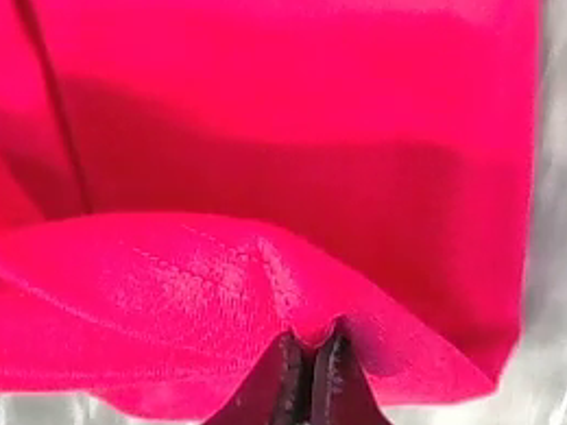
Please compare the surface at [230, 118] and the surface at [526, 33] and say which is nearer to the camera. the surface at [526, 33]
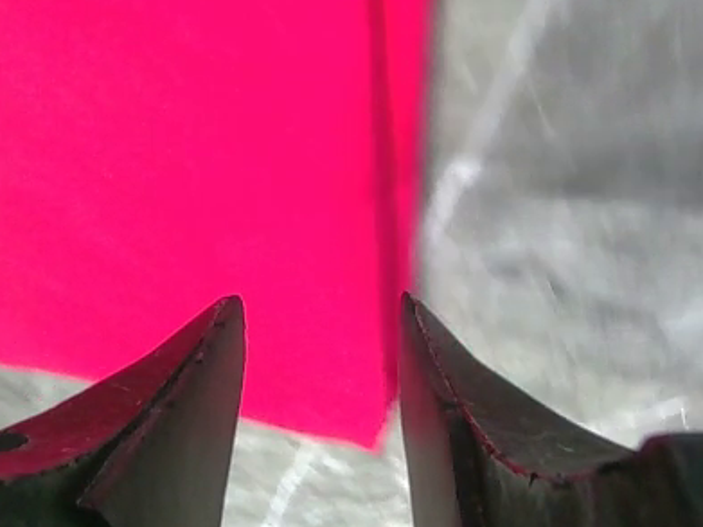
Please compare the surface at [355, 454] and the surface at [606, 22] and say which is nearer to the camera. the surface at [606, 22]
